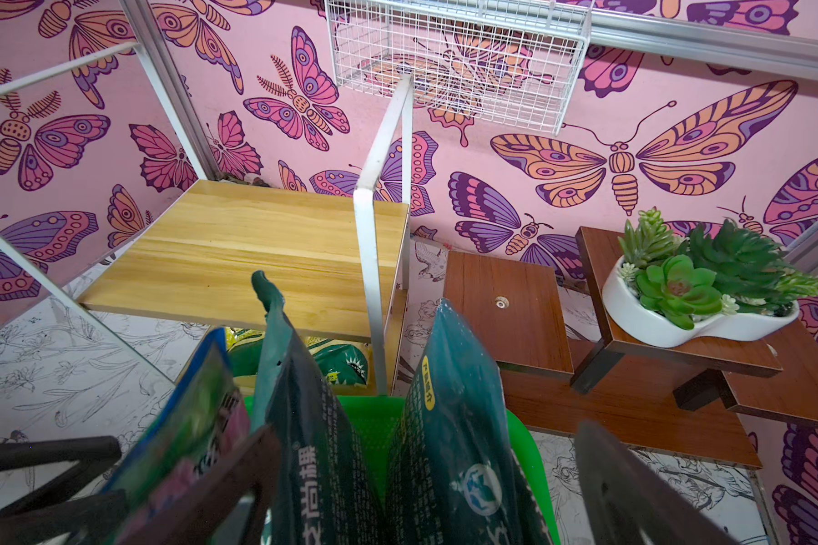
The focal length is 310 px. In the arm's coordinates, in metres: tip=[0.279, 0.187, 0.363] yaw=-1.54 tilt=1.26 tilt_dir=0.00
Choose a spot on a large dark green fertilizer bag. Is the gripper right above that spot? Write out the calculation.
Large dark green fertilizer bag: at (459, 497)
Spot straight below the gripper: (417, 511)
Offset right in the picture ≈ 0.019 m
Offset up in the picture ≈ 0.000 m
Picture right, in the arm's axes = (cos(yaw), sin(yaw)) = (cos(-1.54), sin(-1.54)) = (0.031, -1.000)
Picture up, in the arm's axes = (-sin(yaw), cos(yaw)) = (1.000, 0.031)
Move = offset right · picture right + offset up · picture up = 0.019 · (0.031, -1.000) + 0.000 · (1.000, 0.031) = (0.001, -0.019) m
Goal = tip + move = (0.279, 0.187) + (0.001, -0.019) = (0.280, 0.168) m
Distance to move = √(0.001² + (-0.019)²) = 0.019 m
Lined up (within 0.02 m)? 0.019 < 0.02, so yes
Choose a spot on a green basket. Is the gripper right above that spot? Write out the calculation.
Green basket: at (374, 414)
Spot straight below the gripper: (417, 511)
Offset right in the picture ≈ -0.047 m
Offset up in the picture ≈ 0.113 m
Picture right, in the arm's axes = (cos(yaw), sin(yaw)) = (cos(-1.54), sin(-1.54)) = (0.031, -1.000)
Picture up, in the arm's axes = (-sin(yaw), cos(yaw)) = (1.000, 0.031)
Move = offset right · picture right + offset up · picture up = -0.047 · (0.031, -1.000) + 0.113 · (1.000, 0.031) = (0.112, 0.051) m
Goal = tip + move = (0.279, 0.187) + (0.112, 0.051) = (0.391, 0.238) m
Distance to move = √(0.112² + 0.051²) = 0.123 m
Lined up (within 0.02 m)? 0.123 ≥ 0.02, so no
